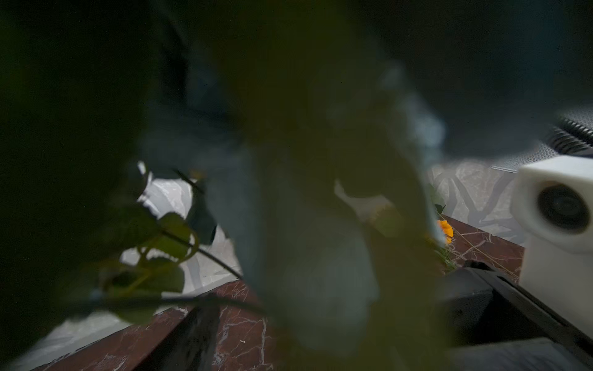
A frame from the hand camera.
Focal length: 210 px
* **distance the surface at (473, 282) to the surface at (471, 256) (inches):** 21.6
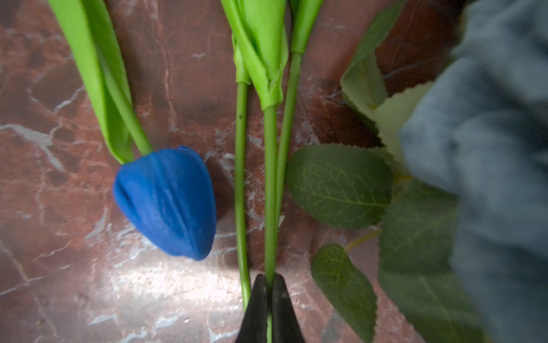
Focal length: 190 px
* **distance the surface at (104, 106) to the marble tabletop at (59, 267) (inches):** 3.4
